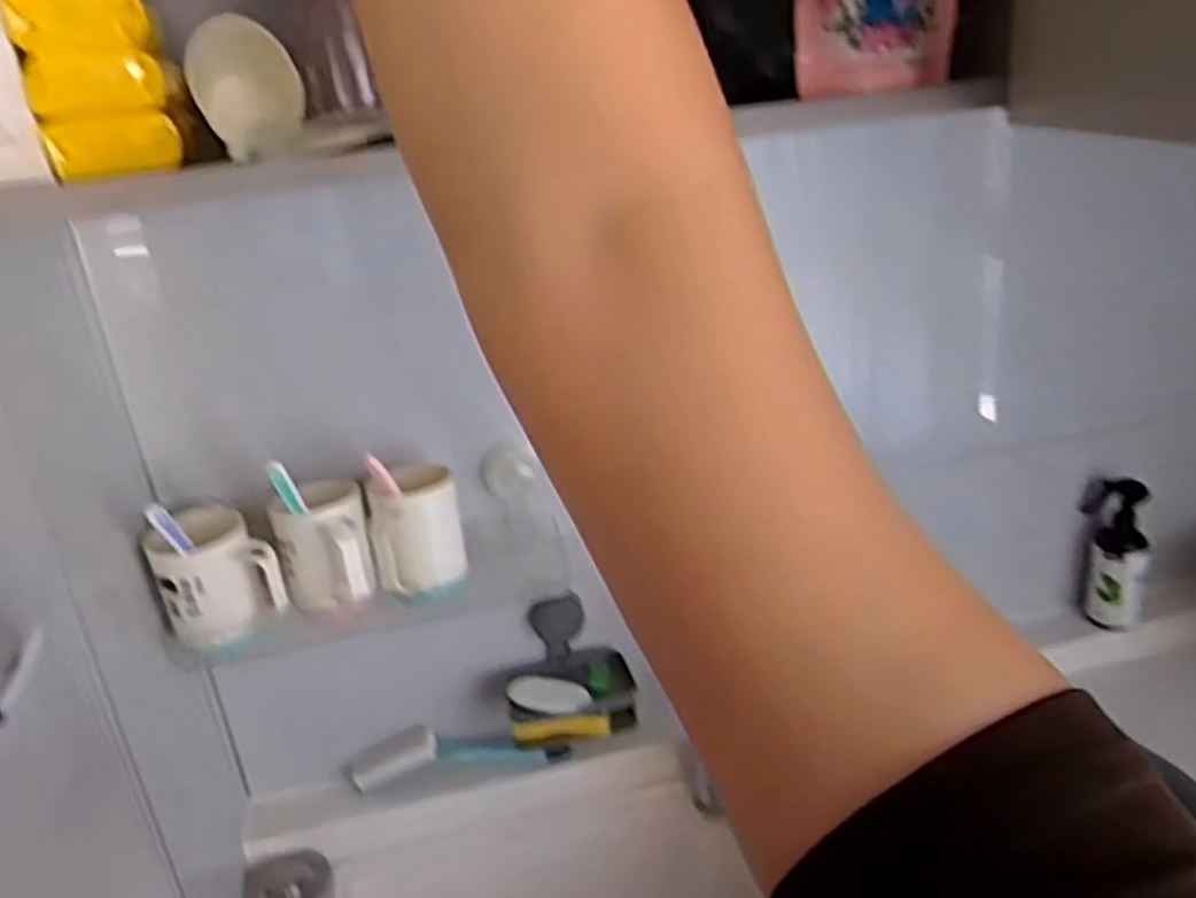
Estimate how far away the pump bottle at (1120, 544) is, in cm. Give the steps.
Endpoints: (1115, 478), (1115, 630)
Actual span ≈ 17.3 cm
Span in the image = 630 − 478 = 152 px
Focal length ≈ 900 px
Distance from the camera = focal length × actual span / span in the image = 900 × 17.3 / 152 = 102.4 cm
